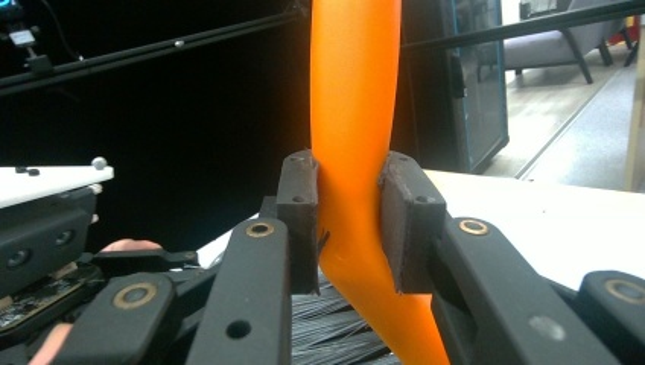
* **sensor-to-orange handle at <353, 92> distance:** 3.3 inches
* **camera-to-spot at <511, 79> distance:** 135.4 inches
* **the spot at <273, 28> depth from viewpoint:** 49.2 inches
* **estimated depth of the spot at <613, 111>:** 82.6 inches
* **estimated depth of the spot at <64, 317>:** 5.7 inches
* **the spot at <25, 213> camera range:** 5.6 inches
